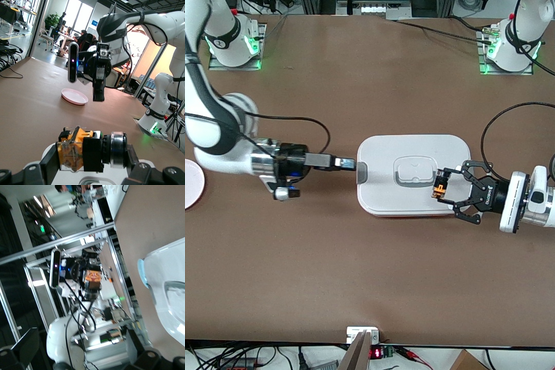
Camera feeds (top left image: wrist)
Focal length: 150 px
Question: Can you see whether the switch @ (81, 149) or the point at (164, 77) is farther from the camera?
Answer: point at (164, 77)

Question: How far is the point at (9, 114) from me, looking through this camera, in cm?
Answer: 62.2

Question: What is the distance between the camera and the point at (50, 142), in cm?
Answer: 57.1

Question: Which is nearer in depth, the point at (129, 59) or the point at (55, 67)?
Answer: point at (129, 59)

